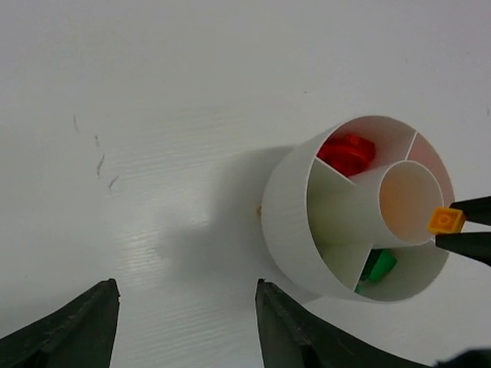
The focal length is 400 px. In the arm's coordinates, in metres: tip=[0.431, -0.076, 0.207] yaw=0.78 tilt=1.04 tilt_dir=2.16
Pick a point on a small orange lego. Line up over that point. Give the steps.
Small orange lego: pixel (448, 221)
Spot straight below the gripper: (121, 294)
Error right in the image: about 0.177 m
Error up in the image: about 0.041 m
Image right, in the arm's axes = (cos(yaw), sin(yaw)) = (cos(0.78), sin(0.78)) = (0.711, 0.703)
Image up, in the arm's axes = (-sin(yaw), cos(yaw)) = (-0.703, 0.711)
Move = error right * image right + error up * image up = 0.177 * (0.711, 0.703) + 0.041 * (-0.703, 0.711) = (0.097, 0.154) m
New position = tip + move = (0.431, -0.076) + (0.097, 0.154) = (0.528, 0.078) m
Length of the move = sqrt(0.097^2 + 0.154^2) = 0.182 m
Already lined up (within 0.02 m)? 0.182 >= 0.02, so no
